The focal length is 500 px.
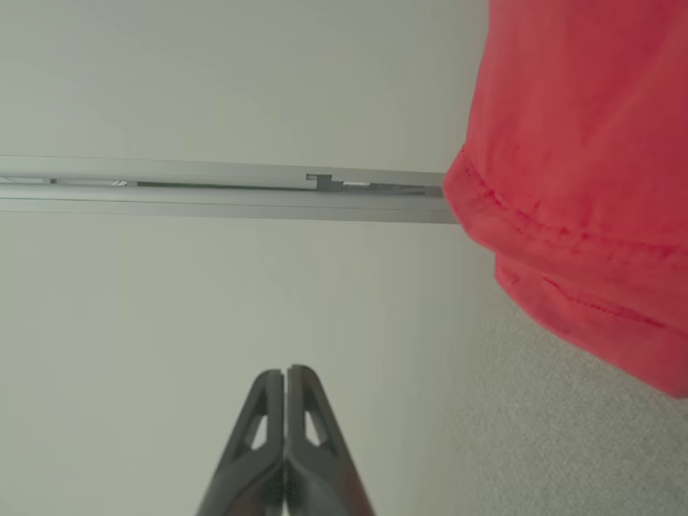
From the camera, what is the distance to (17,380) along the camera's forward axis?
2.600ft

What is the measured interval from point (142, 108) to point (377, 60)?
0.302 m

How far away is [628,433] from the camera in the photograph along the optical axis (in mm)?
215

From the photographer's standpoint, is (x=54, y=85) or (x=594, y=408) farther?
(x=54, y=85)

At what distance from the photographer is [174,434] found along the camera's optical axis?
0.864 metres

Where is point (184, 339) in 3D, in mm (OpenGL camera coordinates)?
(-263, -131, -791)

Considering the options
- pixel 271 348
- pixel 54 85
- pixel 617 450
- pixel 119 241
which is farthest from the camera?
pixel 271 348

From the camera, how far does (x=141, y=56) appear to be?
0.633 m

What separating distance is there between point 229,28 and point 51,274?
1.435 feet

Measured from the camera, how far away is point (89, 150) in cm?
67.2

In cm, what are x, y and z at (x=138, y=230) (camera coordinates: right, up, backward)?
(-30.2, 4.2, -71.7)

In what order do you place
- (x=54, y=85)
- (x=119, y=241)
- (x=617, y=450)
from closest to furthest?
(x=617, y=450) < (x=54, y=85) < (x=119, y=241)

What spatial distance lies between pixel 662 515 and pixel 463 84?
57.4cm

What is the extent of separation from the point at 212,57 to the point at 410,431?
674 mm

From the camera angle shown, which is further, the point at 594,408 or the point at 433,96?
the point at 433,96

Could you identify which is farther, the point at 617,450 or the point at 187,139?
the point at 187,139

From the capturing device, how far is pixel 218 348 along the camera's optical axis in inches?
31.54

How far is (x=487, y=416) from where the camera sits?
1.193ft

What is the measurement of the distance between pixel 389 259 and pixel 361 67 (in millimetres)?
257

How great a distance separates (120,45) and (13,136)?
19.5 centimetres

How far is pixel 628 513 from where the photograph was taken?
20.7 centimetres

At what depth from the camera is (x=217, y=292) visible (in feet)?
2.504

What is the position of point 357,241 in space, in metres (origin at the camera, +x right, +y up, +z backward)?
(0.015, 0.022, -0.747)
